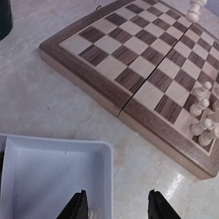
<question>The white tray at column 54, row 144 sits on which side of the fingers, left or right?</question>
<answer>left</answer>
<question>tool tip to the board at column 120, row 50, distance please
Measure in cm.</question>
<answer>19.7 cm</answer>
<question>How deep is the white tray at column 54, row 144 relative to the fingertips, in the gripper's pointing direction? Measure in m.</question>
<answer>0.072 m</answer>
